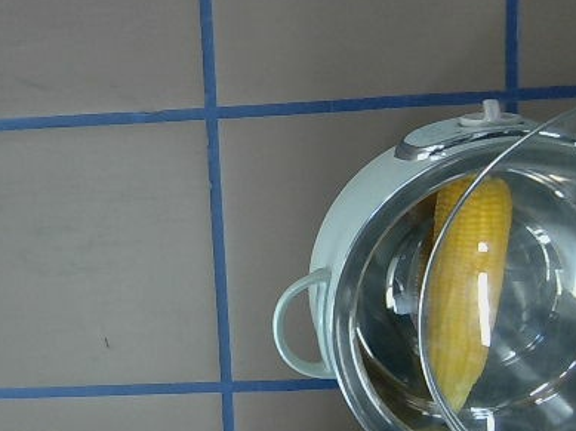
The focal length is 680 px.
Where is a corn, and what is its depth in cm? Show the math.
Location: (465, 282)
Opposite edges: (429, 286), (499, 298)
Size in pixels = sqrt((499 - 429)**2 + (298 - 286)**2) = 71 px
True size ~ 4.7 cm
Depth = focal length * true size / size in pixels = 680 * 4.7 / 71 = 45.0 cm
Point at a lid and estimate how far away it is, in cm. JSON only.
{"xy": [548, 304], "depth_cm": 52.7}
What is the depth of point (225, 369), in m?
0.598
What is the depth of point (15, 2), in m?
0.559
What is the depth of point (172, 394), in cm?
60.5
